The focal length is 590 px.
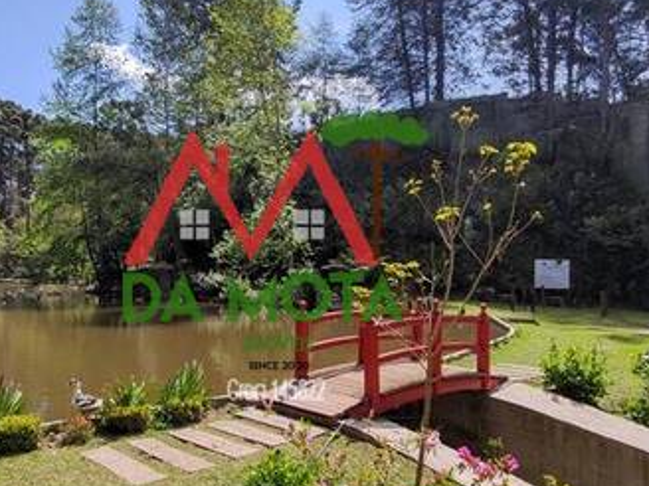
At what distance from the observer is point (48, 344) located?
1184 centimetres

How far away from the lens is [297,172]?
15.3 meters

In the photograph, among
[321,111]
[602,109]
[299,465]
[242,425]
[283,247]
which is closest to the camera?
[299,465]

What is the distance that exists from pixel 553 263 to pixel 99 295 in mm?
14912

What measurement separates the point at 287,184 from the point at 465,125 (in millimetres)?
11793

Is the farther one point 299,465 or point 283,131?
point 283,131

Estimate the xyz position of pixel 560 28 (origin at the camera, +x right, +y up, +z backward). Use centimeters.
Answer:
(884, 811, -2363)

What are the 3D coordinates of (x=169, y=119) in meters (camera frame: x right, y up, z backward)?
(-5.38, 4.22, -20.09)

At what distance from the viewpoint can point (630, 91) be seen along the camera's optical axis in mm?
22639

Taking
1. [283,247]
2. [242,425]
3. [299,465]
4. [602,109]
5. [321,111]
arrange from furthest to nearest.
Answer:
[321,111]
[602,109]
[283,247]
[242,425]
[299,465]

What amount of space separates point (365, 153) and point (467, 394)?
1717 centimetres

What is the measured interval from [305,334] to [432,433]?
3770mm

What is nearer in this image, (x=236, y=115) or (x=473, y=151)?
(x=236, y=115)

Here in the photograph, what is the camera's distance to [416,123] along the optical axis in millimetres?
24305

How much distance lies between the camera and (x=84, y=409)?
6120mm

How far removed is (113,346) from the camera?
11.5 m

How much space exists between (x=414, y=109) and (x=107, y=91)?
1248 cm

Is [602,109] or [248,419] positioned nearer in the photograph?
[248,419]

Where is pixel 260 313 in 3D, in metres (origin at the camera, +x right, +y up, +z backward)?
(-1.73, -1.84, -15.37)

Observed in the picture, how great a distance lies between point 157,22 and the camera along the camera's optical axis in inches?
822

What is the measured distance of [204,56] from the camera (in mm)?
19510

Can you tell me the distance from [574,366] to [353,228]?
874 cm

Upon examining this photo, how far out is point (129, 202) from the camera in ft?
62.9
